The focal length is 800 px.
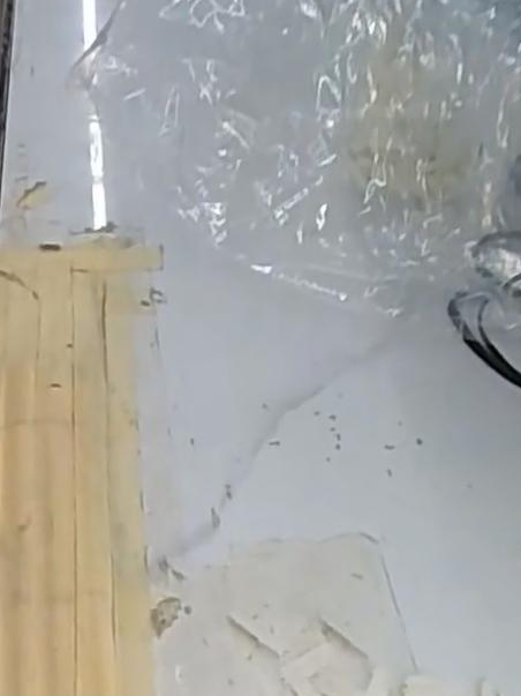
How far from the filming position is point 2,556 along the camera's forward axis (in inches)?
10.03

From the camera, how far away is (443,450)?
0.324 meters

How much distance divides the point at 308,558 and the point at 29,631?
102 millimetres

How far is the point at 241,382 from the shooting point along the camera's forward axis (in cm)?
33.1

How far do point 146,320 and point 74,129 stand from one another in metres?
0.124

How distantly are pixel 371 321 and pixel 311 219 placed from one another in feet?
0.234

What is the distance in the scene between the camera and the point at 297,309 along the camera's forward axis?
0.360 metres

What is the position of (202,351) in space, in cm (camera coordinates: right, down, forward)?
(-2.5, 0.2, 34.3)

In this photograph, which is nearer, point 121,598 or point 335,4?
point 121,598

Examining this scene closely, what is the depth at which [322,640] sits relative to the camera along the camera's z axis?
259 mm

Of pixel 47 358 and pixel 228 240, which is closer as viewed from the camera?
pixel 47 358

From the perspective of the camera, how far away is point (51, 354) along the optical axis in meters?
0.319

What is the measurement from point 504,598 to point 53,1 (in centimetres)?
41.5

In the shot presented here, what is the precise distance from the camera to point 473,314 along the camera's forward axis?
1.178 ft

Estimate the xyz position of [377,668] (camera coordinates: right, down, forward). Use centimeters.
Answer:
(3.9, 10.4, 25.2)

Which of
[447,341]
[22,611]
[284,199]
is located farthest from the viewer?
[284,199]

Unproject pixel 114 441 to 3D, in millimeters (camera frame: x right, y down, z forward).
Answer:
(-56, 36, 301)

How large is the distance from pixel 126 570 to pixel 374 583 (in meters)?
0.088

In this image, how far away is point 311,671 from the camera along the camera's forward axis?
0.250 m

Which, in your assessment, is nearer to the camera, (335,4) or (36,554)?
(36,554)

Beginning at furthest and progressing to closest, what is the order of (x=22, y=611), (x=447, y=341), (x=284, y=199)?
(x=284, y=199) > (x=447, y=341) > (x=22, y=611)

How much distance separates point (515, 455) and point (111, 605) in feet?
0.563

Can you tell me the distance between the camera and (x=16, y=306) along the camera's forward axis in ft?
1.117
